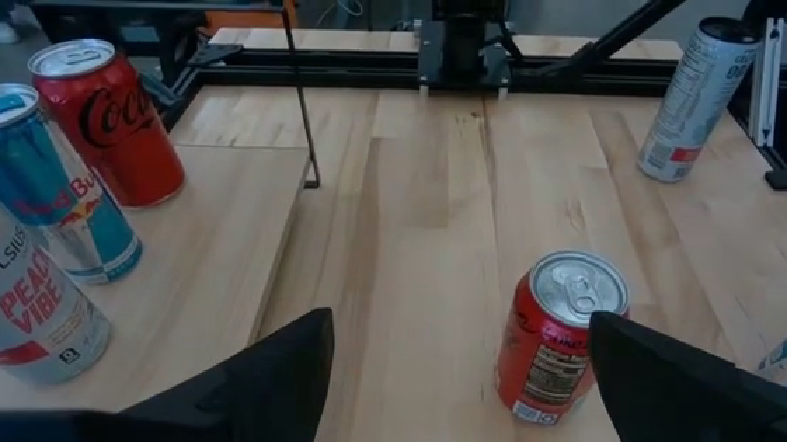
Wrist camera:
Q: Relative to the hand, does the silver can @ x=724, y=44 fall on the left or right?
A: right
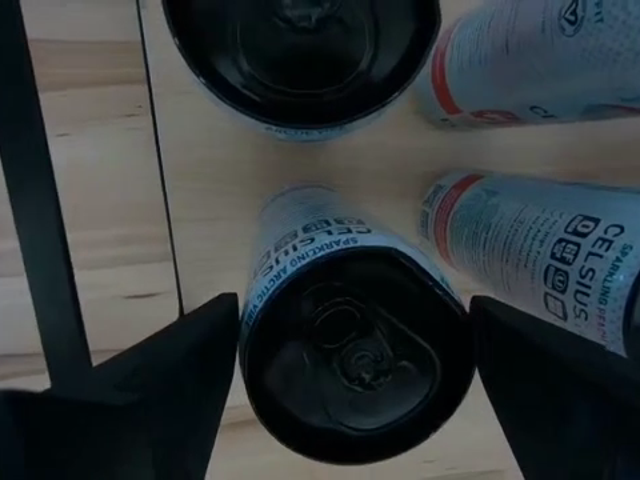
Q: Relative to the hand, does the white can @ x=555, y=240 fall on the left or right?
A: right
